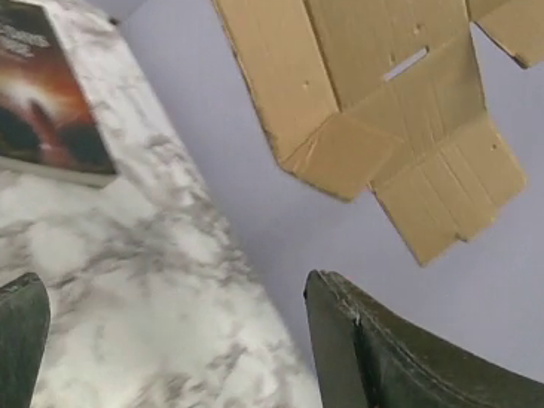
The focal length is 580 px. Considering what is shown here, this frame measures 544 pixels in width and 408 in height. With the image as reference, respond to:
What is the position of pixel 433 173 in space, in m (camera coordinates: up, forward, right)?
(0.017, 0.339, 0.089)

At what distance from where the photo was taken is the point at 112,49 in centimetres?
77.8

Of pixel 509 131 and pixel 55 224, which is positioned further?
pixel 509 131

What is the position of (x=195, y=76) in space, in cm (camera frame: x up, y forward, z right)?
(18.8, 86.0, -11.4)

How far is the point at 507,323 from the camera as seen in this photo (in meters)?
0.721

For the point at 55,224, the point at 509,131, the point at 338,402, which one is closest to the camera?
the point at 338,402

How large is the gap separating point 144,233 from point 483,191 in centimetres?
32.4

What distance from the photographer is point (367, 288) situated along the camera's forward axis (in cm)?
77.0

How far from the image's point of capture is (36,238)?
400mm

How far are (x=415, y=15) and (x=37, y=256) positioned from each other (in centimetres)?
28.1

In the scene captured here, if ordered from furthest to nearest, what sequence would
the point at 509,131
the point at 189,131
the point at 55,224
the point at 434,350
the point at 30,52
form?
the point at 189,131 → the point at 509,131 → the point at 30,52 → the point at 55,224 → the point at 434,350

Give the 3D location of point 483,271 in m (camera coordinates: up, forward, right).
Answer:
(-0.082, 0.733, 0.253)

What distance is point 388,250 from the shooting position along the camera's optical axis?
76.5 centimetres

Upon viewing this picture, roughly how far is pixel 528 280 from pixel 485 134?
432 mm

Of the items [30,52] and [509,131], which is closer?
[30,52]

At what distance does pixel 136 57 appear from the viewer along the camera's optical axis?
2.922 feet

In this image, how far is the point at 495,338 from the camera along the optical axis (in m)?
0.724

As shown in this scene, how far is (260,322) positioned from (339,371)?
58.7 centimetres

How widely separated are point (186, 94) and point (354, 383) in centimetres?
79.2

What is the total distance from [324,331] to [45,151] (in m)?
0.383

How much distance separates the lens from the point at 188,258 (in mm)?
613

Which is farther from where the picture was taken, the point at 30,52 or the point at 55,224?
the point at 30,52

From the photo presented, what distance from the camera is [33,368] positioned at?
0.130m
